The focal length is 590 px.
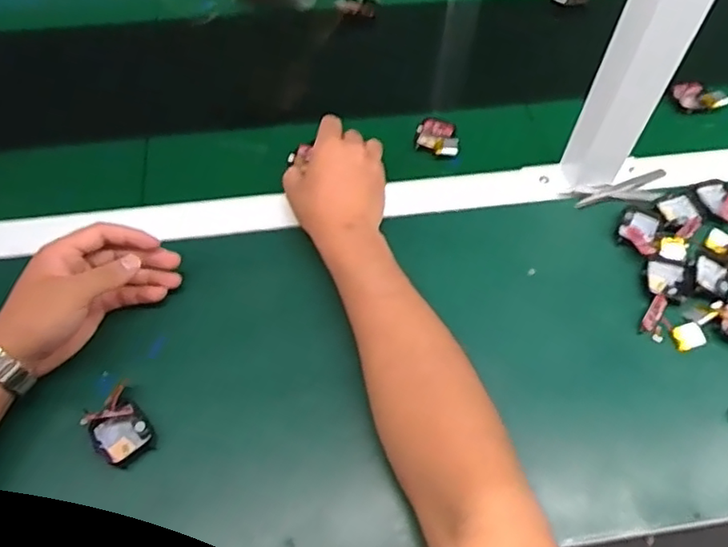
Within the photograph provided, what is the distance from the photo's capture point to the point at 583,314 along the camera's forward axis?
19.83 inches

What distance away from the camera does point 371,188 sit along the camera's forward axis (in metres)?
0.506

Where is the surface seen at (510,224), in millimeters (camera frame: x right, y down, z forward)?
(137, -46, 550)

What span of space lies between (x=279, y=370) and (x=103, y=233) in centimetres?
17.4

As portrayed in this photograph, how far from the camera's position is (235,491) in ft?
1.412

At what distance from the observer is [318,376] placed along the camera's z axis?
46.5cm

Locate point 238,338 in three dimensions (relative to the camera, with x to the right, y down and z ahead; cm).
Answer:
(-10.3, 5.3, 48.1)

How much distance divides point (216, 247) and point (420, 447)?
0.847 feet

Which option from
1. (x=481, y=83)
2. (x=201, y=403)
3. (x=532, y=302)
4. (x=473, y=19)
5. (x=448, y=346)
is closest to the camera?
(x=448, y=346)

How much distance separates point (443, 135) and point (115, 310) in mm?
355

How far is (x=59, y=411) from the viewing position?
44.5 cm

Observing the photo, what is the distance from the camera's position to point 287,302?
1.621 ft

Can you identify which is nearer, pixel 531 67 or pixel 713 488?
pixel 713 488

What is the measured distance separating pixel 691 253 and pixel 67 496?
54.0 centimetres

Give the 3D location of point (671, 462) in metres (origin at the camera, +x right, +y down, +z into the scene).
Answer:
(0.229, 0.141, 0.438)

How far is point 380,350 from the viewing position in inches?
16.59

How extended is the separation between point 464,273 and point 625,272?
0.140 m

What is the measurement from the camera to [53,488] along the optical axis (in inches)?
16.26

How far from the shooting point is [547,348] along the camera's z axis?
1.626 feet

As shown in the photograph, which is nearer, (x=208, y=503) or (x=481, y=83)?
(x=208, y=503)

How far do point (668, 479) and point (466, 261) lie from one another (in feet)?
0.757

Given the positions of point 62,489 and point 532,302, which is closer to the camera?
point 62,489

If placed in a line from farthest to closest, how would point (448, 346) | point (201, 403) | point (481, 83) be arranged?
point (481, 83)
point (201, 403)
point (448, 346)
